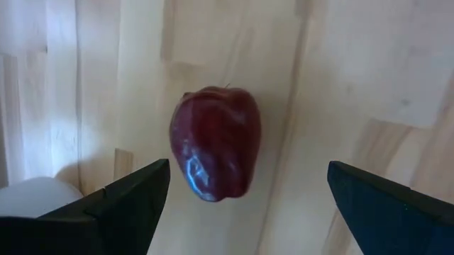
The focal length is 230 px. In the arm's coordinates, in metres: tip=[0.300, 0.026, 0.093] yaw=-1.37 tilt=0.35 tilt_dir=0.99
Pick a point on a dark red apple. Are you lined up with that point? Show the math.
Dark red apple: at (214, 151)
Where the gripper would land: (267, 141)
Offset right in the image ≈ -0.027 m
Offset up in the image ≈ 0.000 m
Image right, in the arm's axes = (cos(yaw), sin(yaw)) = (cos(-1.37), sin(-1.37)) = (0.199, -0.980)
Image up, in the arm's axes = (-sin(yaw), cos(yaw)) = (0.980, 0.199)
Move = offset right · image right + offset up · image up = -0.027 · (0.199, -0.980) + 0.000 · (0.980, 0.199) = (-0.005, 0.026) m
Goal = tip + move = (0.300, 0.026) + (-0.005, 0.026) = (0.295, 0.052) m
Length of the move = √((-0.005)² + 0.026²) = 0.026 m
Lined up (within 0.02 m)? 0.026 ≥ 0.02, so no
